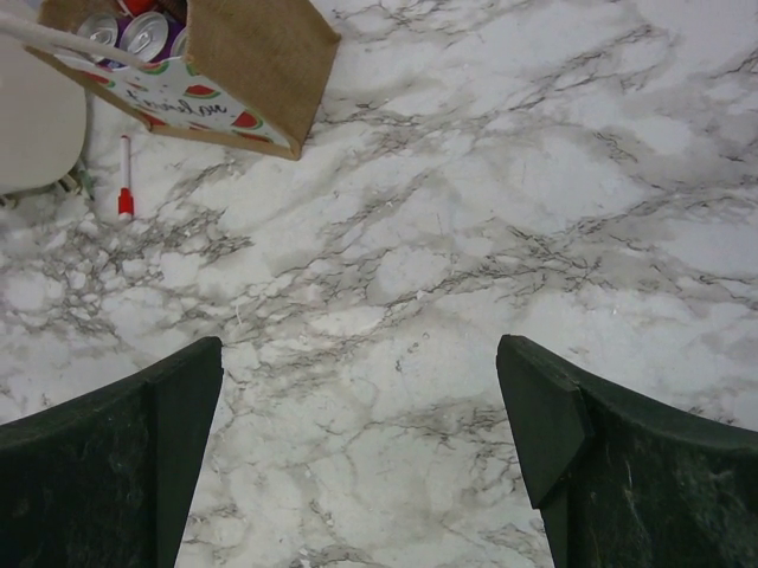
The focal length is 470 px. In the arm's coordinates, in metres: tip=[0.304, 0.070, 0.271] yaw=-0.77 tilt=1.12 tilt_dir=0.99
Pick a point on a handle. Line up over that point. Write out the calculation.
Handle: pixel (51, 40)
Spot straight below the gripper: (484, 366)
Gap right in the image ≈ -0.242 m
Gap up in the image ≈ 0.215 m
Image right, in the arm's axes = (cos(yaw), sin(yaw)) = (cos(-0.77), sin(-0.77)) = (0.718, -0.696)
Image up, in the arm's axes = (-sin(yaw), cos(yaw)) = (0.696, 0.718)
Move = gap right · image right + gap up · image up = -0.242 · (0.718, -0.696) + 0.215 · (0.696, 0.718) = (-0.024, 0.323) m
New position = tip + move = (0.304, 0.070) + (-0.024, 0.323) = (0.280, 0.393) m
Length of the move = √((-0.024)² + 0.323²) = 0.324 m
Lined up to begin with (within 0.02 m)? 0.324 ≥ 0.02, so no
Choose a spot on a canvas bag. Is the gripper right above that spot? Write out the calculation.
Canvas bag: pixel (245, 85)
Spot straight below the gripper: (484, 366)
Gap right in the image ≈ -0.172 m
Gap up in the image ≈ 0.238 m
Image right, in the arm's axes = (cos(yaw), sin(yaw)) = (cos(-0.77), sin(-0.77)) = (0.718, -0.696)
Image up, in the arm's axes = (-sin(yaw), cos(yaw)) = (0.696, 0.718)
Move = gap right · image right + gap up · image up = -0.172 · (0.718, -0.696) + 0.238 · (0.696, 0.718) = (0.042, 0.291) m
New position = tip + move = (0.304, 0.070) + (0.042, 0.291) = (0.346, 0.361) m
Length of the move = √(0.042² + 0.291²) = 0.294 m
Lined up (within 0.02 m)? 0.294 ≥ 0.02, so no
